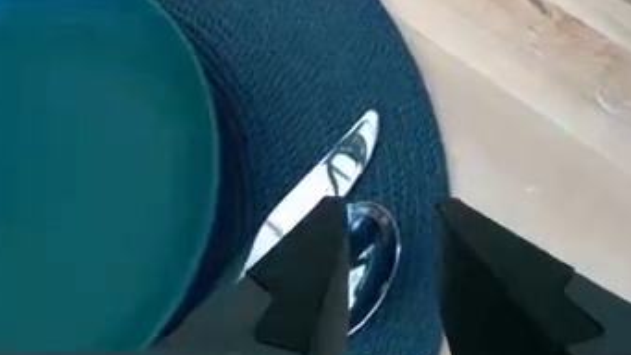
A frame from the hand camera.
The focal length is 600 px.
Operator: How far apart are pixel (4, 326) and the knife at (313, 182) in real space, point to point? No need to be exact. Say it as you would aloud.
Robot: sixteen centimetres
Operator: Can you see whether the spoon at (365, 243) or the knife at (313, 182) is farther from the camera?
Robot: the knife
Operator: Could you estimate how far pixel (145, 269) is from the camera? No need to be exact. Say it as you would aloud.
Robot: twenty-seven centimetres
Operator: how far away is pixel (443, 84) from the camera in this shot
No need to be exact. Say it as you would aloud.
Robot: twenty-six centimetres
Operator: Let me know the depth of pixel (304, 17). No need to be exact. Say it as you would aloud.
Robot: twenty-seven centimetres
Operator: What's the camera's distance to pixel (158, 172)? No need to be exact. Say it as you would aloud.
Robot: twenty-seven centimetres
Operator: distance camera pixel (4, 326)
No need to be exact. Say it as you would aloud.
Robot: twenty-eight centimetres
Operator: Measure the straight-line distance from the spoon at (365, 243) to pixel (443, 84). No need to be exact. Say it as you would aloud.
Robot: eight centimetres
